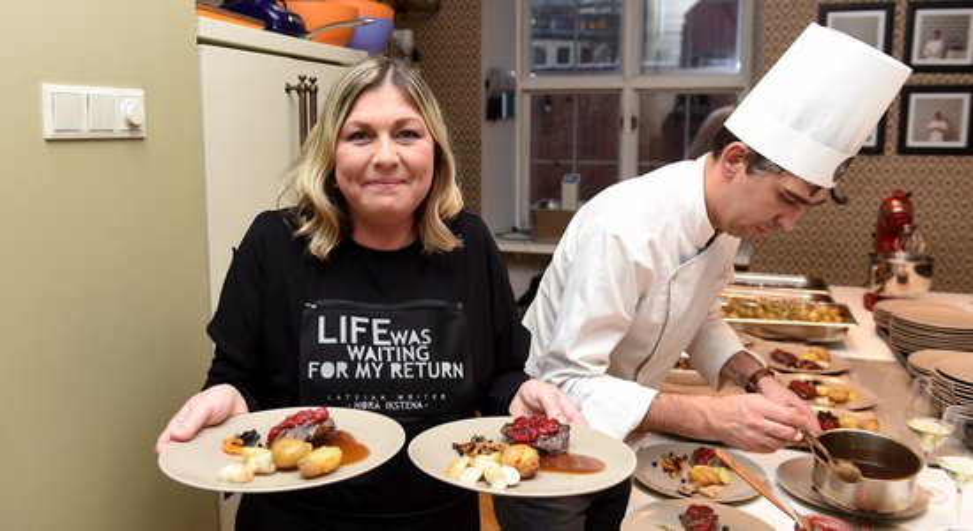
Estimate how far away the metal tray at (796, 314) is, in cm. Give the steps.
Edges: (720, 311), (856, 324)
Actual size ≈ 38.8 cm
Size in the image = √((856 - 720)² + (324 - 311)²) = 137 px
Focal length ≈ 820 px
Distance from the camera = focal length × actual size / size in the image = 820 × 38.8 / 137 = 232.2 cm
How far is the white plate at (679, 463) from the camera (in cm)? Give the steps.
Edges: (636, 465), (768, 479)
Actual size ≈ 22.5 cm
Size in the image = √((768 - 636)² + (479 - 465)²) = 133 px
Distance from the camera = focal length × actual size / size in the image = 820 × 22.5 / 133 = 138.7 cm
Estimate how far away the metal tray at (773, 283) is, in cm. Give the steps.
Edges: (731, 279), (827, 285)
Actual size ≈ 35.5 cm
Size in the image = √((827 - 731)² + (285 - 279)²) = 96 px
Distance from the camera = focal length × actual size / size in the image = 820 × 35.5 / 96 = 303.2 cm
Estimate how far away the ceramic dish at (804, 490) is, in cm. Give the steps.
Edges: (776, 471), (925, 511)
Actual size ≈ 25.1 cm
Size in the image = √((925 - 776)² + (511 - 471)²) = 154 px
Distance from the camera = focal length × actual size / size in the image = 820 × 25.1 / 154 = 133.6 cm
